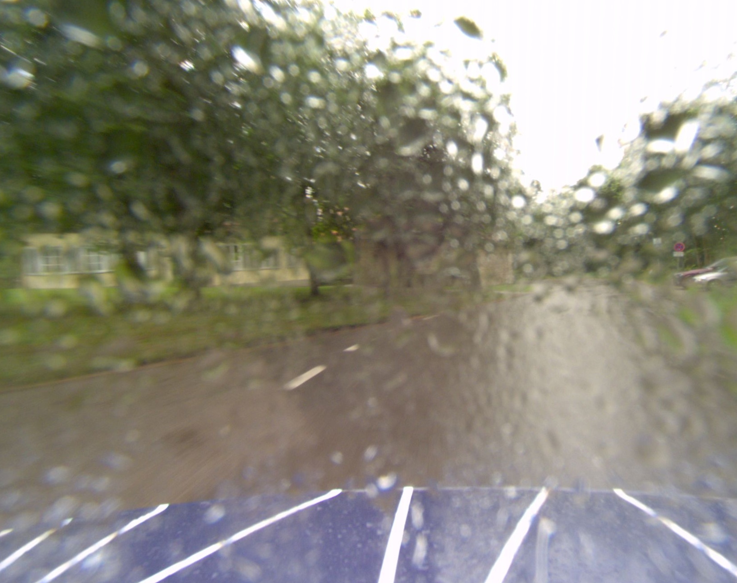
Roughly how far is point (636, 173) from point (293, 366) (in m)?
34.8

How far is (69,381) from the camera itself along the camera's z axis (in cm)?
800

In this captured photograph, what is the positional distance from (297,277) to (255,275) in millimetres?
3004

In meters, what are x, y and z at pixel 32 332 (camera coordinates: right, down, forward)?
(-7.41, 0.91, 9.99)

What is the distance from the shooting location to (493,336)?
10987 mm

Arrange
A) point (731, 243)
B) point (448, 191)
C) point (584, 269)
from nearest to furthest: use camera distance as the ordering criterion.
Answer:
1. point (448, 191)
2. point (731, 243)
3. point (584, 269)

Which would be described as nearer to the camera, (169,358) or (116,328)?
(169,358)

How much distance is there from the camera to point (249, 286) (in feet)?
101

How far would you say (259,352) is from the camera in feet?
35.1

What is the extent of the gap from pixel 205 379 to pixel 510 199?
1968cm

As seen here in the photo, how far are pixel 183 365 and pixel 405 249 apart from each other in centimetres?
2331

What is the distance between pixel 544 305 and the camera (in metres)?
18.8

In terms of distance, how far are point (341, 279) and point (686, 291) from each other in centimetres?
2271

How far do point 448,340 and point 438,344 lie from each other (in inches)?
34.5

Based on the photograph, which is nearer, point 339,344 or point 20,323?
point 339,344

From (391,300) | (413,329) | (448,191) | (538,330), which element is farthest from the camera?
(448,191)

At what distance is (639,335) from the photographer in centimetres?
989

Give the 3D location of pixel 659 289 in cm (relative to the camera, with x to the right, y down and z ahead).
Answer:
(2026, -15, 2635)

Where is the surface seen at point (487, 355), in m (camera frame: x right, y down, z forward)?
(2.52, 1.34, 8.35)

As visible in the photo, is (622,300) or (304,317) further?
(622,300)

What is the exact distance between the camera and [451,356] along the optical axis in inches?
335

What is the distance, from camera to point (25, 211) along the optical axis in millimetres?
16294

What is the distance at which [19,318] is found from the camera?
550 inches
